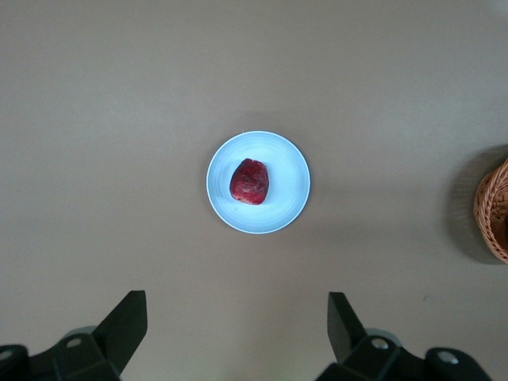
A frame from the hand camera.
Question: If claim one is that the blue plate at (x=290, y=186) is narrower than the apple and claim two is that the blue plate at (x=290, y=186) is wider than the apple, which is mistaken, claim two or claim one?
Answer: Claim one.

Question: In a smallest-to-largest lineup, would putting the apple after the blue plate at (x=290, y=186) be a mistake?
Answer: Yes.

